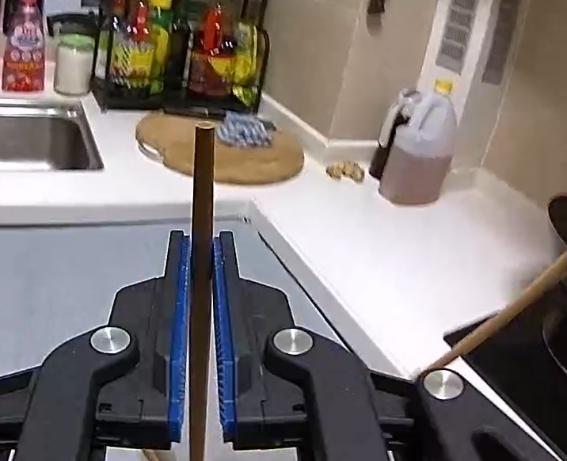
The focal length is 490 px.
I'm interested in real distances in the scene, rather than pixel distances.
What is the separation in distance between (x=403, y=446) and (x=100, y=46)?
1.15 metres

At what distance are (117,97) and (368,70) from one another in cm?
56.5

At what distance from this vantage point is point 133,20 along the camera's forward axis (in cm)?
96.4

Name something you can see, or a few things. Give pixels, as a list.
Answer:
- dark brown chopstick (199, 179)

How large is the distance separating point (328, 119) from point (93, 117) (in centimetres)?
50.4

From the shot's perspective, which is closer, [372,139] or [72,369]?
[72,369]

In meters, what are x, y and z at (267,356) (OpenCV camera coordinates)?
(-0.002, 0.023, 0.087)

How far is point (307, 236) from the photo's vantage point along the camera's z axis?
0.77 metres

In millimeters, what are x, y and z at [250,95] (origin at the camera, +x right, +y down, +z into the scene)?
(-79, -335, 1177)

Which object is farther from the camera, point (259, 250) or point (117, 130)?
point (117, 130)

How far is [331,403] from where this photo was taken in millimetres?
75

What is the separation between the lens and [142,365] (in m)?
0.08

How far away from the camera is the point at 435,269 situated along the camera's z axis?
764 mm

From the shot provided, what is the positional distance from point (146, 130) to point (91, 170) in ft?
0.60

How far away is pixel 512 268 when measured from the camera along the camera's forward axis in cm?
81.2

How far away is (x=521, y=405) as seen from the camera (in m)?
0.52

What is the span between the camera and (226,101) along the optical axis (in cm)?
115.6

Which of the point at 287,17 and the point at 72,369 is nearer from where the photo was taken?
the point at 72,369
